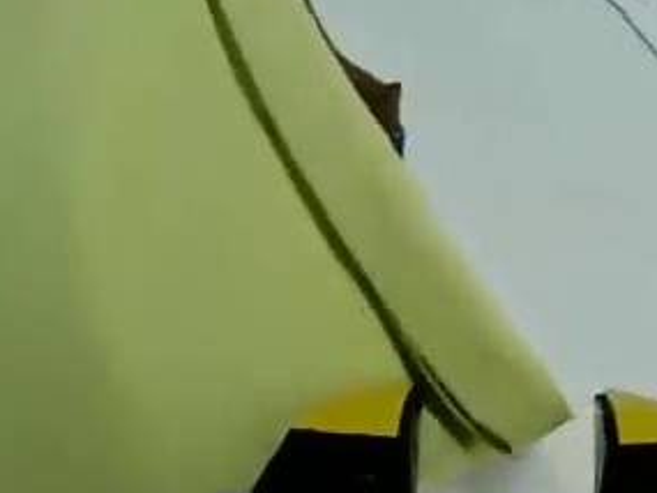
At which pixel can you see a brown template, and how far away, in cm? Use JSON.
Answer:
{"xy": [381, 102], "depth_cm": 16.2}

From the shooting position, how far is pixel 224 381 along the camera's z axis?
0.403ft

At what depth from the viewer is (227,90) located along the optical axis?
158mm

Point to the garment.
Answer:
[61,173]

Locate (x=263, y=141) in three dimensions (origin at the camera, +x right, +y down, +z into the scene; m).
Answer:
(-0.021, -0.032, 0.153)

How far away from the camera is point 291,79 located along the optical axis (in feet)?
0.517

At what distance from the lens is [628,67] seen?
0.209m

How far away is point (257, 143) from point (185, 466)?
0.096 metres

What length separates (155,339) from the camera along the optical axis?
4.92 inches

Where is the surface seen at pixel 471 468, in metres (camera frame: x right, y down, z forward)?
(0.035, 0.063, 0.124)

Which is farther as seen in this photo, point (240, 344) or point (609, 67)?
point (609, 67)

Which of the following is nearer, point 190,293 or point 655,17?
point 190,293

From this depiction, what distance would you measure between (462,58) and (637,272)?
0.114 metres

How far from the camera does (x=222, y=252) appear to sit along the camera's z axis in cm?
13.7

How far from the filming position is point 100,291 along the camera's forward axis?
0.418 feet

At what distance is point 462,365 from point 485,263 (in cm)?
3.9

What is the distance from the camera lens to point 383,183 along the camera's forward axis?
0.141m

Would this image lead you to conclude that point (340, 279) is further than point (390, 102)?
No

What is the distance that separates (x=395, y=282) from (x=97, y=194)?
0.305ft
